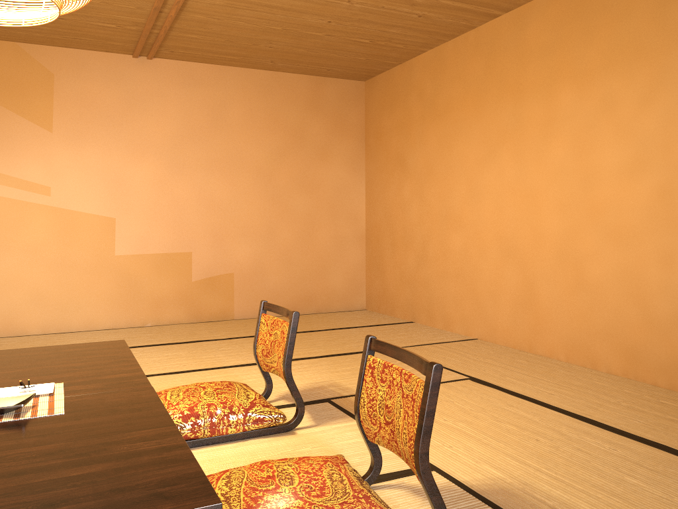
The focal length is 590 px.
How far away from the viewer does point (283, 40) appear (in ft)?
16.3

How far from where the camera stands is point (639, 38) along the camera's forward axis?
3.39 meters

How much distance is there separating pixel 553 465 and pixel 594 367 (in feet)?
5.59

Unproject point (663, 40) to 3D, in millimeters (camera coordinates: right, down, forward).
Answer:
(1801, -1249, 3255)

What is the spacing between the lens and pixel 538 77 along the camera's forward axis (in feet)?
13.5

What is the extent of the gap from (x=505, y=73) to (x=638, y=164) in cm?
139

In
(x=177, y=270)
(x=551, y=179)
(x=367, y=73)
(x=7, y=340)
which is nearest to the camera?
(x=551, y=179)

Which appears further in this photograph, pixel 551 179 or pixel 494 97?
pixel 494 97

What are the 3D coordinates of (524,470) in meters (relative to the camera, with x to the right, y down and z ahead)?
(0.70, 0.77, 2.23)

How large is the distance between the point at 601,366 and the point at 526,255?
0.95 m

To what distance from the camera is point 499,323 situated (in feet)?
15.0

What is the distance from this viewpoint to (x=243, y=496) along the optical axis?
1.68m

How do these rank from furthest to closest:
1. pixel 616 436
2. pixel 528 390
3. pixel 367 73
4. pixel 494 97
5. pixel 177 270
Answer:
pixel 367 73, pixel 177 270, pixel 494 97, pixel 528 390, pixel 616 436

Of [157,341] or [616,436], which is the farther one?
[157,341]

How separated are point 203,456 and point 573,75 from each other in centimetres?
324

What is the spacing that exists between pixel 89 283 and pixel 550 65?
4215 mm

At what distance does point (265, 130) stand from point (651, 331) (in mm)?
4010

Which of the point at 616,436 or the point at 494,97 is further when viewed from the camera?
the point at 494,97

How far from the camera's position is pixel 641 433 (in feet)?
8.56

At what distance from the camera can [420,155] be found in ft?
18.0

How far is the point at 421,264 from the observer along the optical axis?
217 inches

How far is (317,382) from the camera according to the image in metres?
3.49

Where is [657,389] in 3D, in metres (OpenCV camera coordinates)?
(1.79, 0.69, 3.30)
